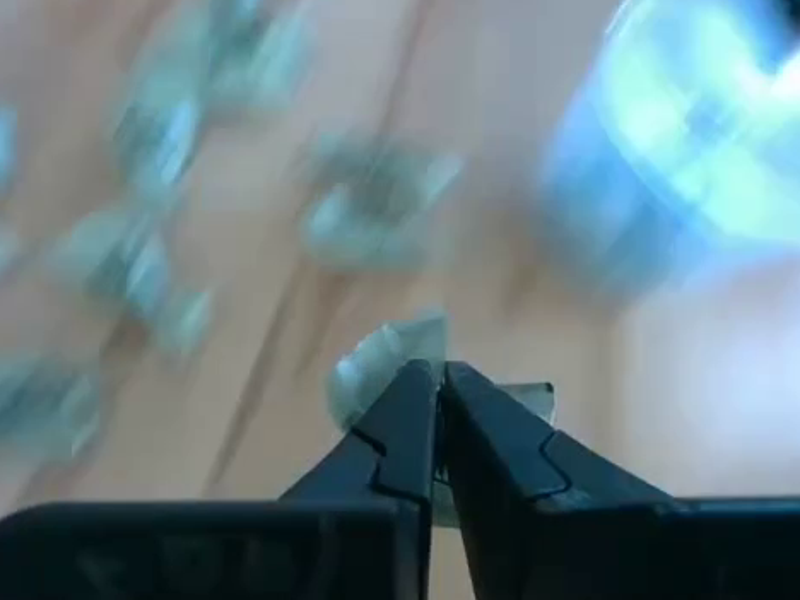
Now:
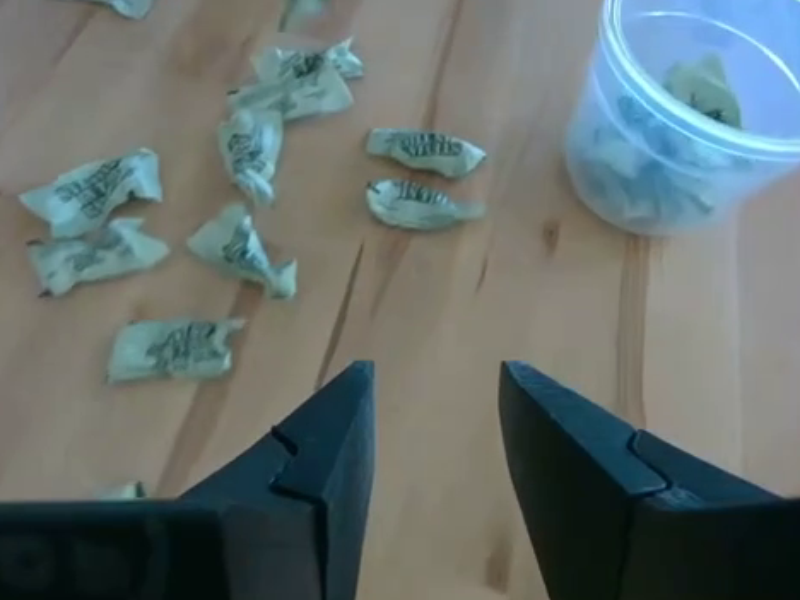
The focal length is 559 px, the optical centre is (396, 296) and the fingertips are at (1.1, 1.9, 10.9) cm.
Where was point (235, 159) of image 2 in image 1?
[126, 147]
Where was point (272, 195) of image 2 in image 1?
[174, 203]
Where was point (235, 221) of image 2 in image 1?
[120, 227]
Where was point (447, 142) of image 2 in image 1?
[408, 162]
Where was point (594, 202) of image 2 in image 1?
[571, 249]
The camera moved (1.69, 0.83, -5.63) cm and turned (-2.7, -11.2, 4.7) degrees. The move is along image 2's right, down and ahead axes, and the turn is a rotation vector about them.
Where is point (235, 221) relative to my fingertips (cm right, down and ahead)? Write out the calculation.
Same point in image 1: (120, 227)
Lens distortion: small
Without the rotation = (120, 227) rotated by (2.7, 11.2, -4.7) degrees = (239, 223)
Parallax in x = 239 - 235 = 4 px, too small to triangulate
Estimated depth ≈ 23.8 cm
Right of the camera = (x - centre x) * depth / focal length = (235 - 396) * 23.8 / 559 = -6.9 cm
Down from the camera = (y - centre y) * depth / focal length = (221 - 296) * 23.8 / 559 = -3.2 cm
Offset = (right, down, depth) - fingertips = (-6.9, -3.2, 23.8) - (1.1, 1.9, 10.9) = (-8.0, -5.1, 12.9) cm
Is that point where the fingertips would close? no
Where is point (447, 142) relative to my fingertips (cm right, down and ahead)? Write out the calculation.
Same point in image 1: (408, 162)
Lens distortion: small
Without the rotation = (408, 162) rotated by (2.7, 11.2, -4.7) degrees = (507, 125)
Parallax in x = 507 - 447 = 60 px
Pixels from centre = 507 - 396 = 111 px
Depth = (focal length * move right - pixels from centre * move ahead) / parallax = (559 * 1.69 - 111 * (-5.63)) / 60 = (944.71 - (-624.93)) / 60 = 1569.64 / 60 = 26.2 cm
Right of the camera = (x - centre x) * depth / focal length = (447 - 396) * 26.2 / 559 = 2.4 cm
Down from the camera = (y - centre y) * depth / focal length = (142 - 296) * 26.2 / 559 = -7.2 cm
Offset = (right, down, depth) - fingertips = (2.4, -7.2, 26.2) - (1.1, 1.9, 10.9) = (1.3, -9.1, 15.3) cm
Is that point where the fingertips would close? no
